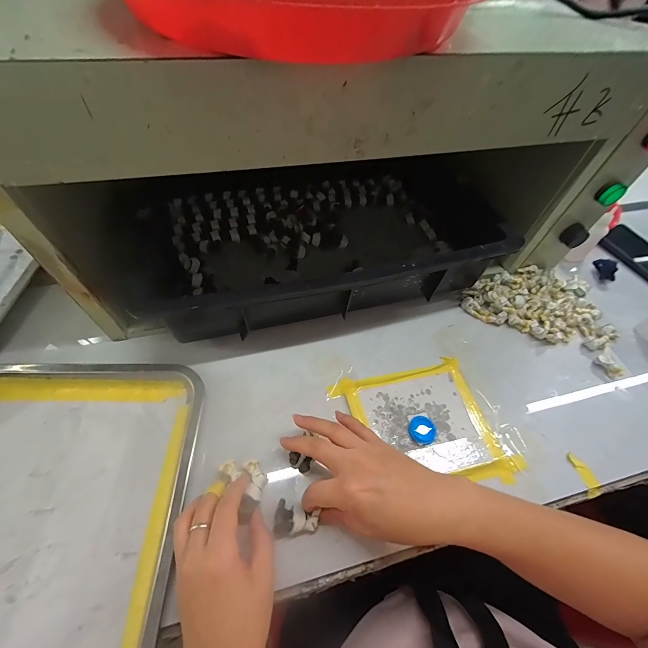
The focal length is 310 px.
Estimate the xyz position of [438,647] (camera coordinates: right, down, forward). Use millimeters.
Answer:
(105, 296, 287)

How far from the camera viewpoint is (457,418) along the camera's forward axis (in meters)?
0.36

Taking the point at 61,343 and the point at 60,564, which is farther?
the point at 61,343

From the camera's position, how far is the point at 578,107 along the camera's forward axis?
0.948ft

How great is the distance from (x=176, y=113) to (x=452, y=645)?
1.622ft

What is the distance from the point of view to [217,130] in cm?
22.8

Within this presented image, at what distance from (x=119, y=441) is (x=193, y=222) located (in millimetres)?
312

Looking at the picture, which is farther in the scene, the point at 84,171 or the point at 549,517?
the point at 549,517

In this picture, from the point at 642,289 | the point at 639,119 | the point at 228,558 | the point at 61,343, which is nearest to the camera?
the point at 228,558

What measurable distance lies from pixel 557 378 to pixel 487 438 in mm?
148

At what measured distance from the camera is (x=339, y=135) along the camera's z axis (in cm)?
25.3

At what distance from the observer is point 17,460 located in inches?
12.05

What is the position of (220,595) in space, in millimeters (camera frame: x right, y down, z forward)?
(-71, 185, 214)

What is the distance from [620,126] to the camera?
319 mm

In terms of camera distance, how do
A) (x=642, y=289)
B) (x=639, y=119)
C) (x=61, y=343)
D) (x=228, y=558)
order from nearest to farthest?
(x=228, y=558) → (x=639, y=119) → (x=61, y=343) → (x=642, y=289)

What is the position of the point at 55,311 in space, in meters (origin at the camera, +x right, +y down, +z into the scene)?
(-0.339, -0.016, 0.396)

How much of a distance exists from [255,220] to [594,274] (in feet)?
1.83

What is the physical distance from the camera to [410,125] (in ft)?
0.86

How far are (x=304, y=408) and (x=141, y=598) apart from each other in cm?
20.7

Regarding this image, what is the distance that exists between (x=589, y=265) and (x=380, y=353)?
410 millimetres

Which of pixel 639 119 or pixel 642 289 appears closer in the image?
pixel 639 119

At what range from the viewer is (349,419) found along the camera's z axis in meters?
0.32

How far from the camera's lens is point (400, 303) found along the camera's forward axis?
0.44m
